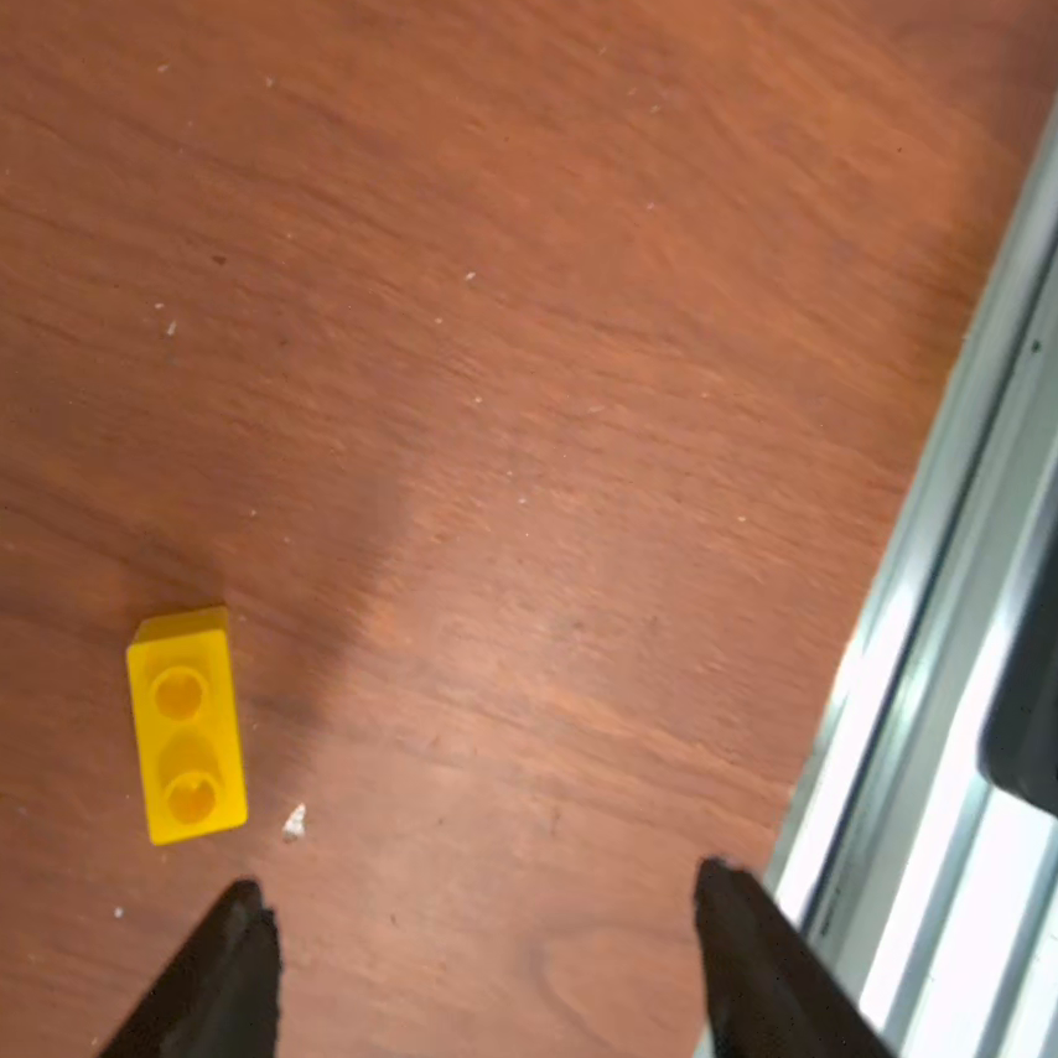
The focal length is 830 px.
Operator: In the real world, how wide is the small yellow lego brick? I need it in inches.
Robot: 0.6 inches
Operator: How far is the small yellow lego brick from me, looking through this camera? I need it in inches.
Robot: 5.5 inches
